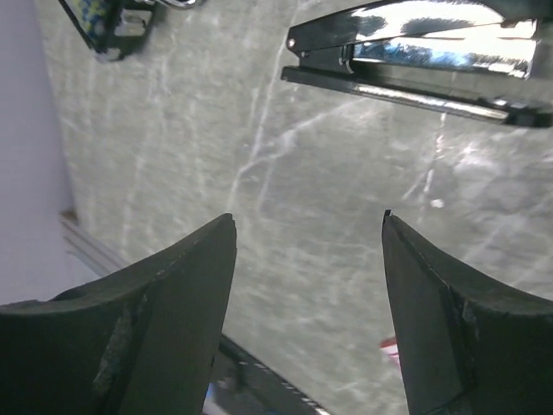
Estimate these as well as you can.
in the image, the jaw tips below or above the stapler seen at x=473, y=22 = below
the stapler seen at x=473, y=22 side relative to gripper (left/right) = right
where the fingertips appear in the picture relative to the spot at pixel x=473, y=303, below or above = above
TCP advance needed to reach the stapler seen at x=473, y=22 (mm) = 88
